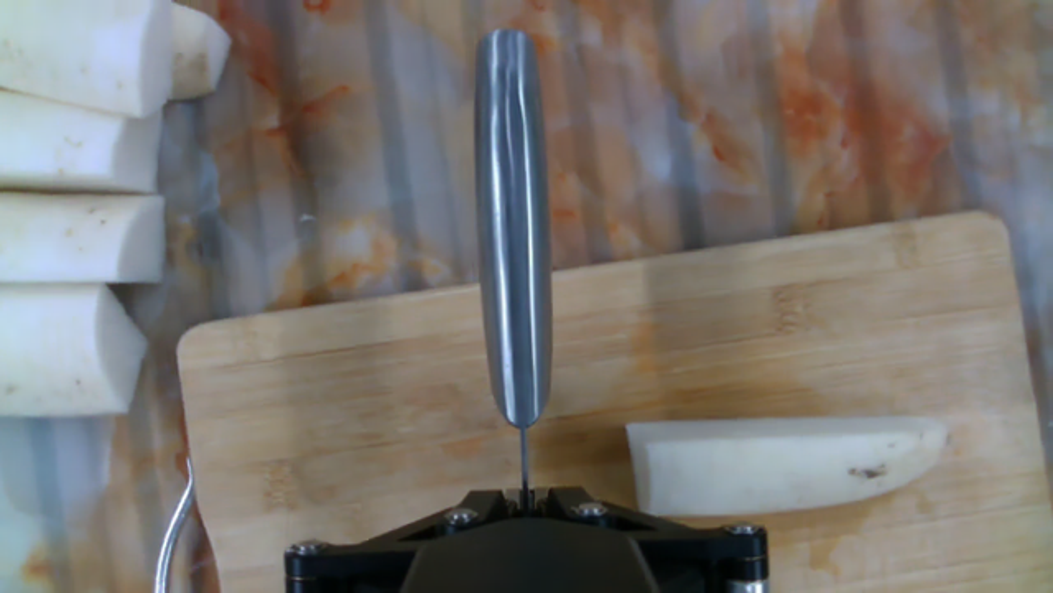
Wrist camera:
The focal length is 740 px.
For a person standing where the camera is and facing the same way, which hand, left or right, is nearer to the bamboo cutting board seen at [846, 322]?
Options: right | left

right

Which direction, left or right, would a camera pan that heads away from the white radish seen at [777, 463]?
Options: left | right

left

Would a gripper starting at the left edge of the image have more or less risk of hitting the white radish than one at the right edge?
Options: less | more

less

